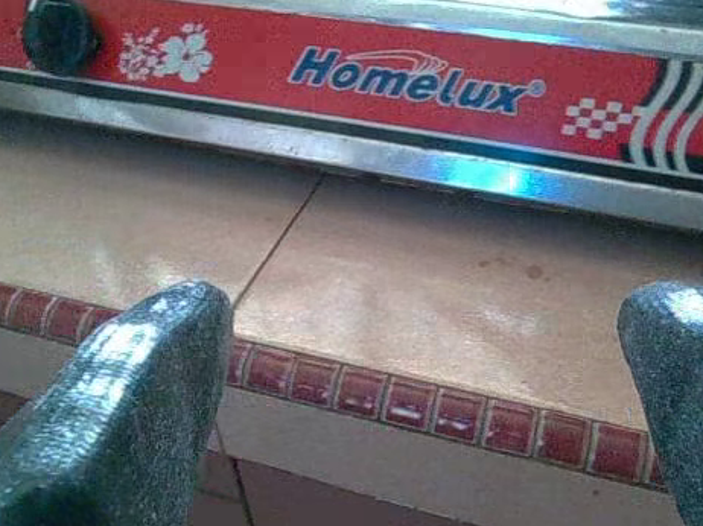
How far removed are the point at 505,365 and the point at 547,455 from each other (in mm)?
38

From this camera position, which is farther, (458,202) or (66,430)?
(458,202)

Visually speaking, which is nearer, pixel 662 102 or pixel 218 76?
pixel 662 102

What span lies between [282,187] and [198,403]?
10.28 inches

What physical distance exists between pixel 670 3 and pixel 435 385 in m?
0.197

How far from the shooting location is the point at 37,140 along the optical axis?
39.1 cm

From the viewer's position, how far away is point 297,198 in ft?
1.086

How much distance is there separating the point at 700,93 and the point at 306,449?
8.70 inches

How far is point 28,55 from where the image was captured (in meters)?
0.330

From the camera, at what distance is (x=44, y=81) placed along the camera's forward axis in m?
0.350

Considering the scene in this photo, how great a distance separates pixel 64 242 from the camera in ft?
1.029

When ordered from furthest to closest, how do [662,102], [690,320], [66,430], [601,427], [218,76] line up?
[218,76] > [662,102] > [601,427] > [690,320] > [66,430]

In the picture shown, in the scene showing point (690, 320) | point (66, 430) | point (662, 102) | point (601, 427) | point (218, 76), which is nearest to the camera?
point (66, 430)

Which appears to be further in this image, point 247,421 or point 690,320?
point 247,421

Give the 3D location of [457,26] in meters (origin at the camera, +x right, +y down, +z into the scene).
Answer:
(0.046, -0.104, 0.272)

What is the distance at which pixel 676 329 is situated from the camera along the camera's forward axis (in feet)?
0.276

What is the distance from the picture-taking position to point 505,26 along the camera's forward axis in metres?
0.265

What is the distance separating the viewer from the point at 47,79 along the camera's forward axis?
349mm

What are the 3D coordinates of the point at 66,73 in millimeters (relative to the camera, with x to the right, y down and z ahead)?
(-149, -99, 332)

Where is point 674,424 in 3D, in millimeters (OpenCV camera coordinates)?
(45, 23, 84)

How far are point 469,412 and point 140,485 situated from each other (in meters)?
0.175

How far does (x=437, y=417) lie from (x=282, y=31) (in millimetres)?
194

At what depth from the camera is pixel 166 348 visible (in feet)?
0.250
